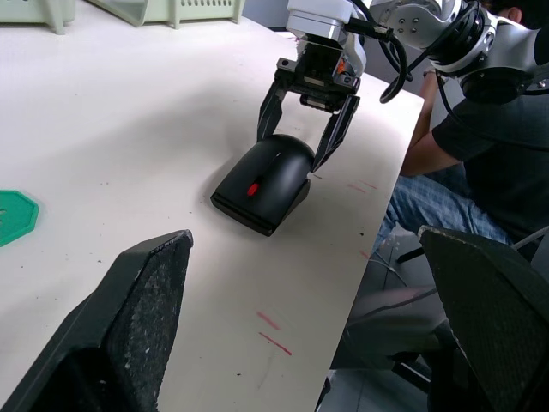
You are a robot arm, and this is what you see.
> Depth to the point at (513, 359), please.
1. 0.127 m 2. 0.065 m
2
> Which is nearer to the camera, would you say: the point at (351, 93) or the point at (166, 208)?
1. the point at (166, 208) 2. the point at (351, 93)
1
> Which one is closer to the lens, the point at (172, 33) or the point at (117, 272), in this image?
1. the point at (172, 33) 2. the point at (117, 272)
2
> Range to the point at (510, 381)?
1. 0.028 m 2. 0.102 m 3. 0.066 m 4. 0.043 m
3
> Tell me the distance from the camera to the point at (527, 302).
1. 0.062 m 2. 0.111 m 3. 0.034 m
1
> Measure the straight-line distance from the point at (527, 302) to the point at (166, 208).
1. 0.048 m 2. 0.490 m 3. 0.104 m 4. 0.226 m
4
